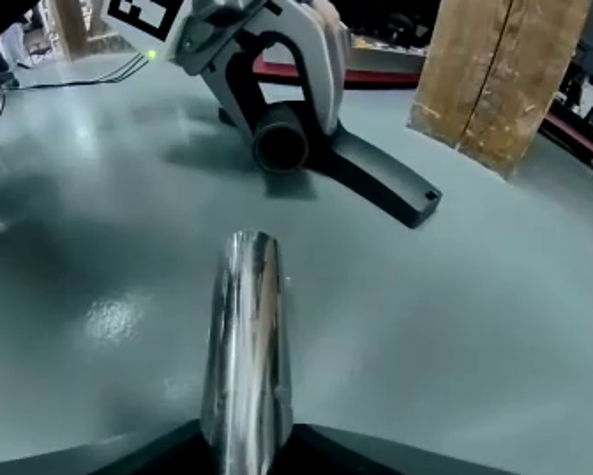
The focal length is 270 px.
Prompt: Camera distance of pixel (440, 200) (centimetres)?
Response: 24.7cm.

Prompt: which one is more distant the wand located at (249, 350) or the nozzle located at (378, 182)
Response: The nozzle.

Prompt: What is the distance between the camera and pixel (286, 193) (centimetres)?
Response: 22.3cm.

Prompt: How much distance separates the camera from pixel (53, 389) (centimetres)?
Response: 8.8cm.

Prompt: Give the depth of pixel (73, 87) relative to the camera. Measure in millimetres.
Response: 525mm.

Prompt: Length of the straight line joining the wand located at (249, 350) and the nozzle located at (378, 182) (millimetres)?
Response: 170mm.

